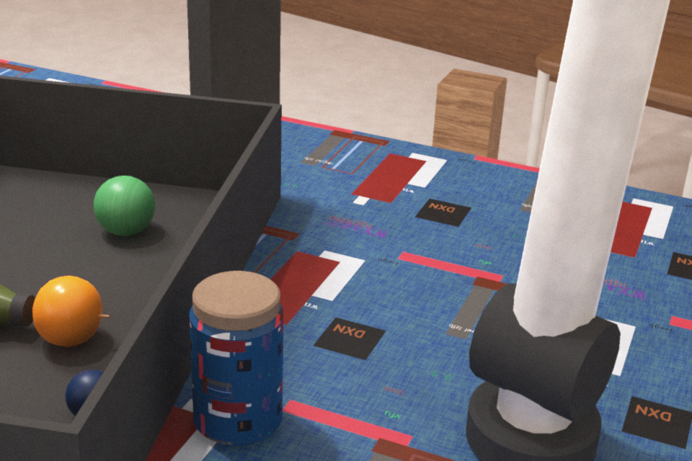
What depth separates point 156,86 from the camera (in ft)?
11.080

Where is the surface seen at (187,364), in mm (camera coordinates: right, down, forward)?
(-142, 121, 937)

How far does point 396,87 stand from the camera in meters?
3.458

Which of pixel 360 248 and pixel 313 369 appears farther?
pixel 360 248

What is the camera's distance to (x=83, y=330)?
3.101 ft

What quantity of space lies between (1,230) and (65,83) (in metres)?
0.197

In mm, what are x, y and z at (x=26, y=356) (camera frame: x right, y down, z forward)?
(-294, 116, 956)

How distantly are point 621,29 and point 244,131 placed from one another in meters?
0.603

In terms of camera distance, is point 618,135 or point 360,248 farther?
point 360,248

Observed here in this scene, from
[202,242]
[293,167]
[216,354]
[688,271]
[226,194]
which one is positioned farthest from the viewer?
[293,167]

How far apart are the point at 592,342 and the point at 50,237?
634 mm

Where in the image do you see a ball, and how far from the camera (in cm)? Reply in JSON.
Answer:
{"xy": [124, 205], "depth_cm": 111.9}

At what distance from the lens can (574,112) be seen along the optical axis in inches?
28.98

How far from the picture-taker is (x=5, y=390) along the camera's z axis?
2.992 feet

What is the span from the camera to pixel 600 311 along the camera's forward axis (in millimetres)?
1068

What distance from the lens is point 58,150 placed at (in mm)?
1279

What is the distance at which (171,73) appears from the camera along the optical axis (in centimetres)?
348.6

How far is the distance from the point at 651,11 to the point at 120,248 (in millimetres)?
647
